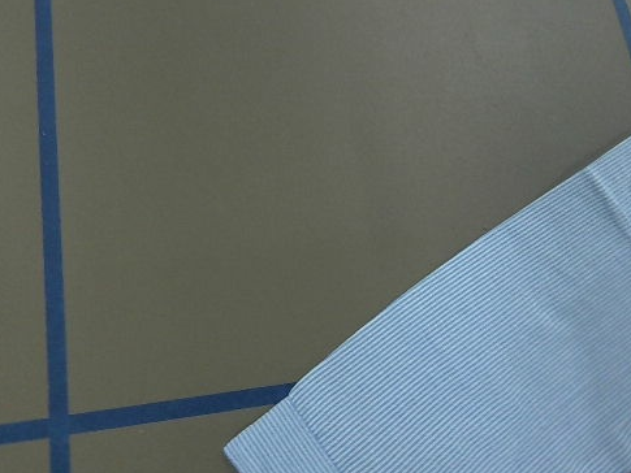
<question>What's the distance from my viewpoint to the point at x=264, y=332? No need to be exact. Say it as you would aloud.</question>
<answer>Thirty-four centimetres.</answer>
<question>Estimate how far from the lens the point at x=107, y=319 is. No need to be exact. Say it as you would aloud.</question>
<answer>Thirty-three centimetres.</answer>
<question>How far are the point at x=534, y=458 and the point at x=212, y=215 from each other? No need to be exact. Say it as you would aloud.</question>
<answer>Twenty-three centimetres.</answer>
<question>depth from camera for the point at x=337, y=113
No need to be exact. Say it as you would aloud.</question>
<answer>Thirty-eight centimetres.</answer>
